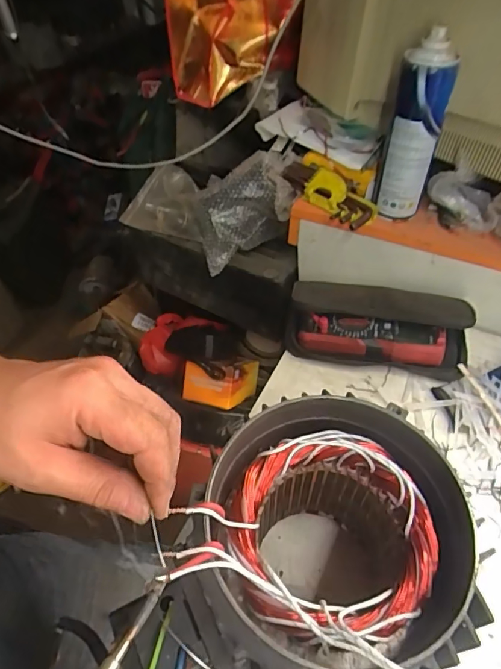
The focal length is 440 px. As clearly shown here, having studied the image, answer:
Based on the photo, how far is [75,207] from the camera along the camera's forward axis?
85.00 inches

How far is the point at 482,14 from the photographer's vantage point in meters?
0.474

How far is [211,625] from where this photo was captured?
0.280 meters

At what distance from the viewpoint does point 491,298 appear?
1.997ft

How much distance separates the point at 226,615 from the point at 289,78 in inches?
32.26

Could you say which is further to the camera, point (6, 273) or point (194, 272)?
point (6, 273)

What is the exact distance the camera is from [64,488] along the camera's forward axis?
0.222m

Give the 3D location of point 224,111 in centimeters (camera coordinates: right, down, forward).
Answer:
(-4.6, -39.0, 77.3)

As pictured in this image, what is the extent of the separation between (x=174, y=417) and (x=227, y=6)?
27.74 inches

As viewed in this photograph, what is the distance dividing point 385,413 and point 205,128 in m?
0.694

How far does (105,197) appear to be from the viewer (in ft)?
6.744

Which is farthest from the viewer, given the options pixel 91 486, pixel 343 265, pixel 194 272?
pixel 194 272

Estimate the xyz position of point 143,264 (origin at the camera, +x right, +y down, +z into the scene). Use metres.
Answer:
(-0.228, -0.150, 0.938)

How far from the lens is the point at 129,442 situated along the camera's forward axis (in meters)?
0.219

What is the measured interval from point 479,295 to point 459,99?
26.3cm

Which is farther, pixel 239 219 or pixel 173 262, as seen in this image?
pixel 173 262

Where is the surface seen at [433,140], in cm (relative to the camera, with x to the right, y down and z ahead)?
(22.6, -24.0, 54.5)

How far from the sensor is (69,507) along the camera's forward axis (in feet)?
2.247

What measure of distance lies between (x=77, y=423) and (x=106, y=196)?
6.698 feet

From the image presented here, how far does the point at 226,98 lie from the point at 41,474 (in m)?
0.708

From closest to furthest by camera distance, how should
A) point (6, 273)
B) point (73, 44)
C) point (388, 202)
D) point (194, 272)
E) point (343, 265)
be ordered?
point (388, 202), point (343, 265), point (194, 272), point (6, 273), point (73, 44)

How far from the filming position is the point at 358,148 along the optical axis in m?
0.635

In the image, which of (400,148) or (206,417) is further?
(206,417)
